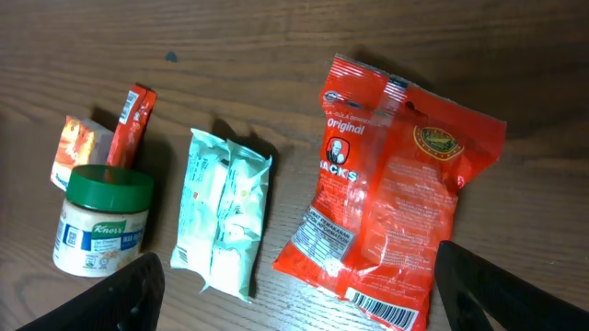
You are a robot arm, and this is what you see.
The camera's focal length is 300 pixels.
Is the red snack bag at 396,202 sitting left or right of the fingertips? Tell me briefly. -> Right, that's it.
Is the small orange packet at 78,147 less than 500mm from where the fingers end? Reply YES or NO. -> YES
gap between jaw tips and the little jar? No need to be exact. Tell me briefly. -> The gap is 212mm.
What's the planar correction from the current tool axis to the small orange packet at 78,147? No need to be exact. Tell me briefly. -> Shift 214mm left and 37mm down.
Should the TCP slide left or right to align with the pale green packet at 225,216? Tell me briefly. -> The pale green packet at 225,216? left.
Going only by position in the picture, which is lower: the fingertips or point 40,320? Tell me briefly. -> Point 40,320 is lower in the picture.
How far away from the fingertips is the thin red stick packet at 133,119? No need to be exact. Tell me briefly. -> 264mm, roughly.
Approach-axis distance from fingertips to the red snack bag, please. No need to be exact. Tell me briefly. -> Around 72mm forward.
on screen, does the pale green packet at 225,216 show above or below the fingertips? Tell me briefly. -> The pale green packet at 225,216 appears above the fingertips in the picture.
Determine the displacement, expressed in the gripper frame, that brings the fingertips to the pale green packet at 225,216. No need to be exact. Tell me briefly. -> Move the gripper 52mm left, 63mm down and 123mm forward.
